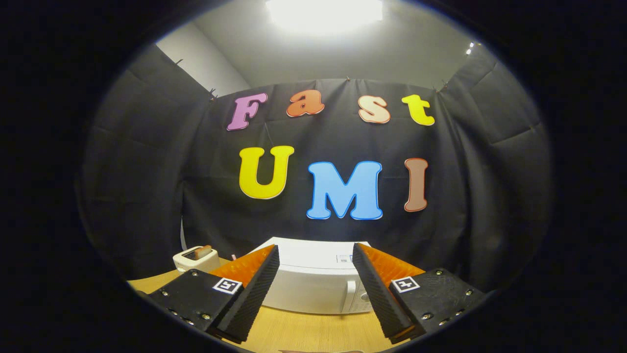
the vertical handle at (349, 296) depth (from camera): 12.5 inches
the toaster at (196, 258) distance to camera: 15.5 inches
the microwave at (313, 284) observed depth: 13.4 inches
the spot at (226, 193) z-depth: 30.0 inches
